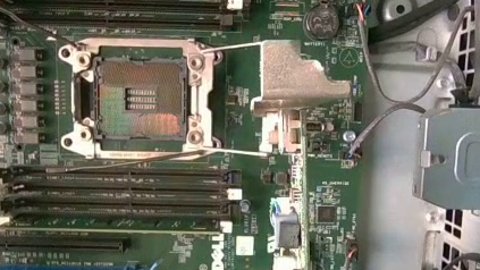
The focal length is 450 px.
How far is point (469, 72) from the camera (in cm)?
28.0
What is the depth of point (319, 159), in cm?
29.4
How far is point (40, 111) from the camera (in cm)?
28.3
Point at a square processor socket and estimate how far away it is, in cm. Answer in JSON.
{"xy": [141, 101], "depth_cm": 28.4}
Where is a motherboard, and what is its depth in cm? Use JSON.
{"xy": [136, 124], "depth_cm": 28.5}
